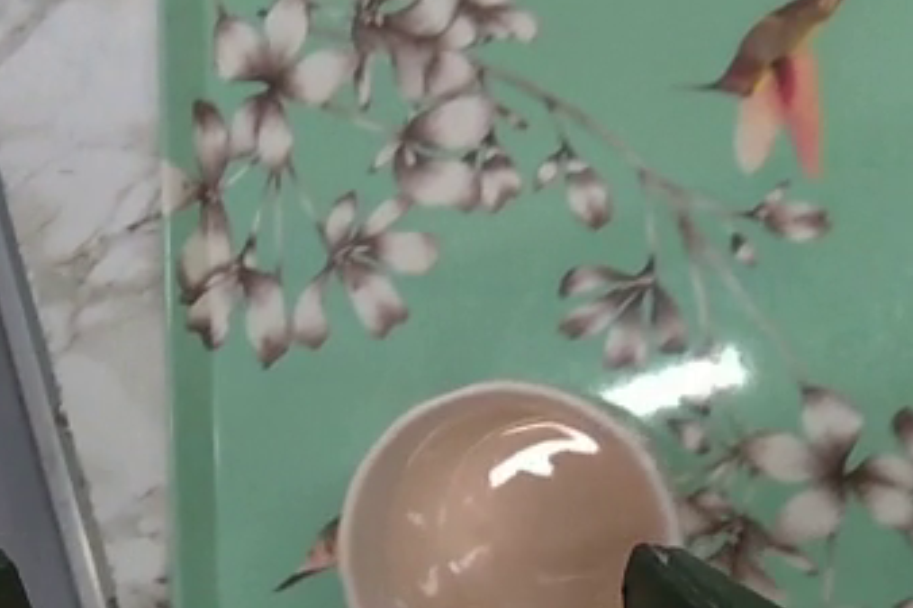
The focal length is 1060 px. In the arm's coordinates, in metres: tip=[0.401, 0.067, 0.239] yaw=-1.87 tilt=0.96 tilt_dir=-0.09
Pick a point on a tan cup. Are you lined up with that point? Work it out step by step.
Tan cup: at (492, 514)
Spot straight below the gripper: (533, 529)
Gap right in the picture ≈ -0.013 m
Gap up in the picture ≈ 0.004 m
Picture right, in the arm's axes = (cos(yaw), sin(yaw)) = (cos(-1.87), sin(-1.87)) = (-0.295, -0.956)
Picture up, in the arm's axes = (-sin(yaw), cos(yaw)) = (0.956, -0.295)
Move = gap right * picture right + gap up * picture up = -0.013 * (-0.295, -0.956) + 0.004 * (0.956, -0.295) = (0.008, 0.011) m
Goal = tip + move = (0.401, 0.067) + (0.008, 0.011) = (0.409, 0.078) m
Length of the move = sqrt(0.008^2 + 0.011^2) = 0.014 m
Lined up (within 0.02 m)? 0.014 < 0.02, so yes
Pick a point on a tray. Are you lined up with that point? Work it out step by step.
Tray: at (771, 117)
Spot straight below the gripper: (533, 529)
Gap right in the picture ≈ 0.077 m
Gap up in the picture ≈ 0.130 m
Picture right, in the arm's axes = (cos(yaw), sin(yaw)) = (cos(-1.87), sin(-1.87)) = (-0.295, -0.956)
Picture up, in the arm's axes = (-sin(yaw), cos(yaw)) = (0.956, -0.295)
Move = gap right * picture right + gap up * picture up = 0.077 * (-0.295, -0.956) + 0.130 * (0.956, -0.295) = (0.102, -0.112) m
Goal = tip + move = (0.401, 0.067) + (0.102, -0.112) = (0.503, -0.045) m
Length of the move = sqrt(0.102^2 + (-0.112)^2) = 0.151 m
Lined up (within 0.02 m)? 0.151 >= 0.02, so no
